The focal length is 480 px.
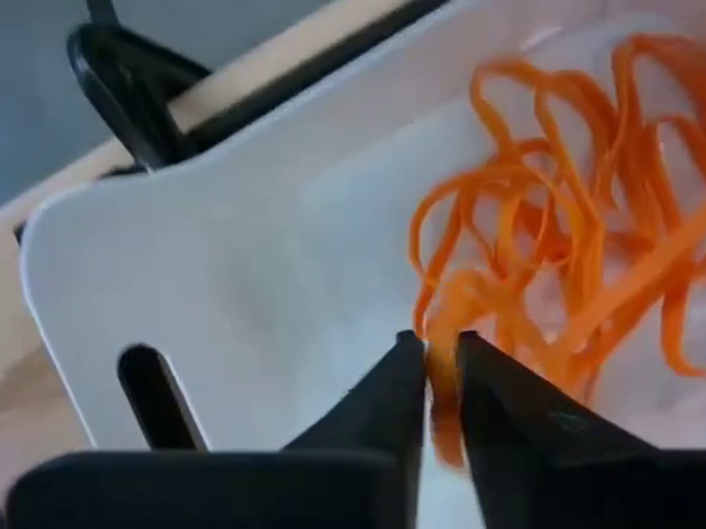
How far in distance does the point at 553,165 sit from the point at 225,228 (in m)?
0.121

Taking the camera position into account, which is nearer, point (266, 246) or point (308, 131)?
point (308, 131)

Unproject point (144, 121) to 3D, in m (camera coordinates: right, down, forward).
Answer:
(-0.071, -0.049, 0.170)

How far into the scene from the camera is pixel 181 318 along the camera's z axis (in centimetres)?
16.4

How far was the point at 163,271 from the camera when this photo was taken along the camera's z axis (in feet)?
0.530

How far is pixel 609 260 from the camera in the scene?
147mm

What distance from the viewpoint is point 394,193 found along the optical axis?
172mm

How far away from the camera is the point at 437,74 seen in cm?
15.2

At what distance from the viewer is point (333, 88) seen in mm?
125

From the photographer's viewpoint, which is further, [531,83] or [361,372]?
[361,372]

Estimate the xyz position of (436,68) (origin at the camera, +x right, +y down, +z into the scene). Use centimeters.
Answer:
(2.6, -6.1, 14.7)

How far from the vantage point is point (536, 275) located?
6.06 inches

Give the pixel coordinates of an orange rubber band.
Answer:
(440, 423)

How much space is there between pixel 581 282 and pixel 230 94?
145 mm

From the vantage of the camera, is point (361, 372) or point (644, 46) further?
point (361, 372)

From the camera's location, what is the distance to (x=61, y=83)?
4.376 feet

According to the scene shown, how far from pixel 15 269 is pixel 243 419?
0.152m

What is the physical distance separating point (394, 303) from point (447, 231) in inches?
1.33
